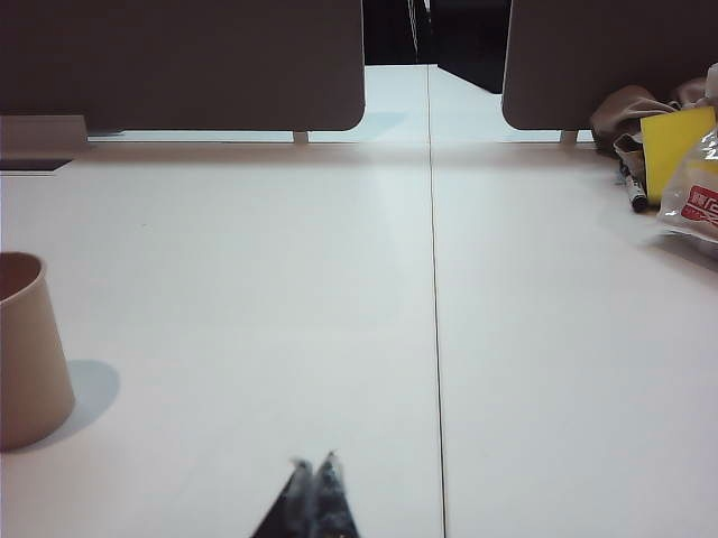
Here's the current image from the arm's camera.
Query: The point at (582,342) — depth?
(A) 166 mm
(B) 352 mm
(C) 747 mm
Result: (B)
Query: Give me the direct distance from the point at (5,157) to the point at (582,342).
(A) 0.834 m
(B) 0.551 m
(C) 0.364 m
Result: (A)
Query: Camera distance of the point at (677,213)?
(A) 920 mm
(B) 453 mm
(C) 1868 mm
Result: (B)
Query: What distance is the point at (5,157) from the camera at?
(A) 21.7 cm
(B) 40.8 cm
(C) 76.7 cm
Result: (C)
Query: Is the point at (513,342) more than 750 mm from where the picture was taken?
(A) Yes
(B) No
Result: (B)
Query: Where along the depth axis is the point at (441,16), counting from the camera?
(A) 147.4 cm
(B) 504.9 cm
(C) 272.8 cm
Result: (C)
